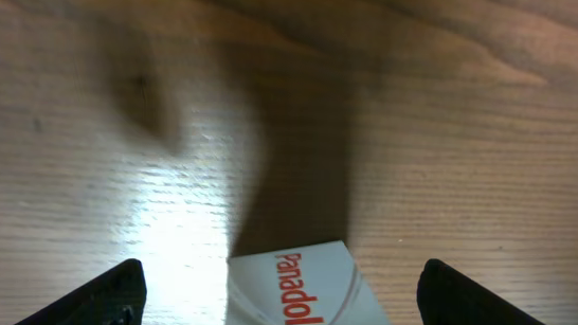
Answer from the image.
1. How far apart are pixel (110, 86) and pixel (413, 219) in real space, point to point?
13.9 cm
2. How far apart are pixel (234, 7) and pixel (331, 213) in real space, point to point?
9.1 cm
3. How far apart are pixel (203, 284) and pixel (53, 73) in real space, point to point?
10.2 cm
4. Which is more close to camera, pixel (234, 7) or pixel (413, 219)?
pixel (234, 7)
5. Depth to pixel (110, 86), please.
11.7 cm
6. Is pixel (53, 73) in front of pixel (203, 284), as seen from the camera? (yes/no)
yes
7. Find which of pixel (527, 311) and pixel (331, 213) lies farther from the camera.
pixel (527, 311)
